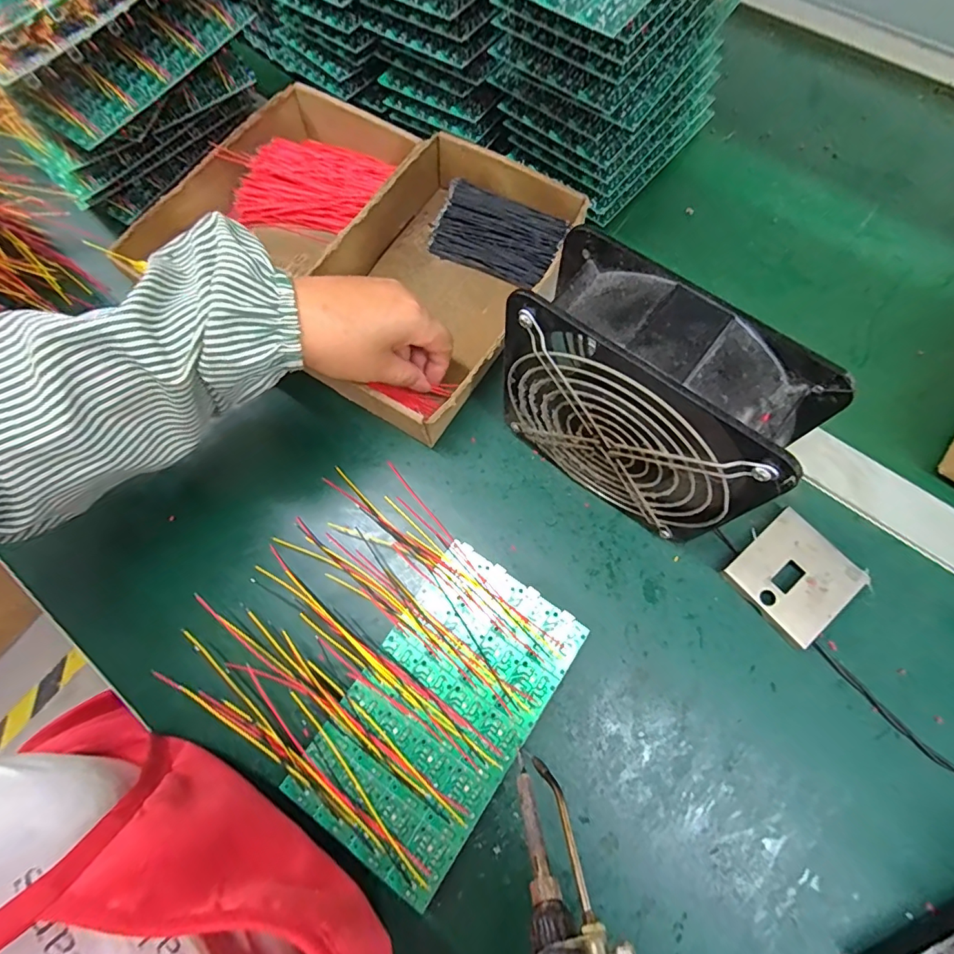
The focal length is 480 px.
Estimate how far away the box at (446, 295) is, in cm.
37.8
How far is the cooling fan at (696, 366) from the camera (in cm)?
27.8
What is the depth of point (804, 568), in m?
0.308
